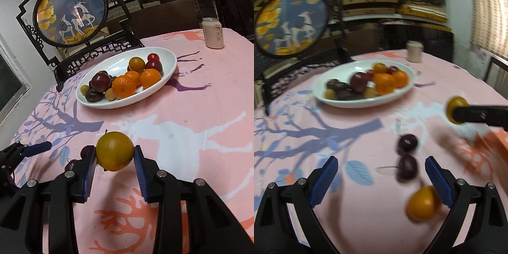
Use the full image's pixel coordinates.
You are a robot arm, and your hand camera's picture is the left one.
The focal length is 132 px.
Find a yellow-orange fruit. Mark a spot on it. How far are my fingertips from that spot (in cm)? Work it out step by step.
Where the fingertips would meet: pixel (117, 152), depth ≈ 12.9 cm
Yellow-orange fruit: pixel (115, 154), depth ≈ 11.0 cm
Forward = object depth - fingertip depth = 11.0 - 12.9 = -1.9 cm
Right of the fingertips ≈ -0.2 cm
Down from the fingertips ≈ -0.3 cm
Distance = √(forward² + right² + down²) = √((-1.9)² + (-0.2)² + (-0.3)²) = 1.9 cm
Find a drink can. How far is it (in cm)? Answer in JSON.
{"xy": [214, 32], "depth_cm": 22.5}
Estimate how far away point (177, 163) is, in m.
0.136
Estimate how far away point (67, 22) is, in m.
0.388
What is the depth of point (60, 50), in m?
1.357
